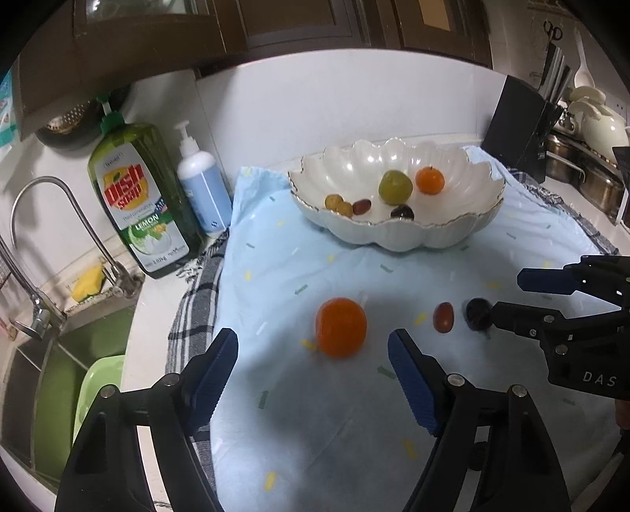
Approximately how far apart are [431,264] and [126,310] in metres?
0.444

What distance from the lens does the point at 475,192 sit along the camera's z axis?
0.876 ft

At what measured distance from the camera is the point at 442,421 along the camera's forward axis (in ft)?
0.184

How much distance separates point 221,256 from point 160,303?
108 mm

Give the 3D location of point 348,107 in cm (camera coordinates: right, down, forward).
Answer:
(6.2, -27.7, 35.1)

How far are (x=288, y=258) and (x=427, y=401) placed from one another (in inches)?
9.29

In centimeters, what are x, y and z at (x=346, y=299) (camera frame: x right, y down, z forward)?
(2.6, 2.4, 18.3)

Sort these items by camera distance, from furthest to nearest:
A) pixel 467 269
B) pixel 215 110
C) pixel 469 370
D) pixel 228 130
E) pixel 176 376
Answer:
pixel 228 130 → pixel 215 110 → pixel 467 269 → pixel 469 370 → pixel 176 376

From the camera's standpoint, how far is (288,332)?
0.206m

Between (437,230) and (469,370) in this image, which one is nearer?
(469,370)

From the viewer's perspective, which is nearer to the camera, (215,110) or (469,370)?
(469,370)

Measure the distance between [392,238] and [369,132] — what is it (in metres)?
0.293

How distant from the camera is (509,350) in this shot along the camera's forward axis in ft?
0.477

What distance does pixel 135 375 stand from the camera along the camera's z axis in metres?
0.193

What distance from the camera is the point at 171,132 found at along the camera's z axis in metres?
0.289

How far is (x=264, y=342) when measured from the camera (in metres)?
0.202

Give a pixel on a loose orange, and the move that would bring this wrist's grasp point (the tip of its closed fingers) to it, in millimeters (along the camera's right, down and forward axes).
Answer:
[341, 332], offset (20, 11, 35)

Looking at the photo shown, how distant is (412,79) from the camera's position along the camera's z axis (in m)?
0.332

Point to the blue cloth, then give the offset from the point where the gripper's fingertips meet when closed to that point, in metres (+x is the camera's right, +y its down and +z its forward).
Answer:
(394, 414), offset (0.057, 0.067, 0.009)
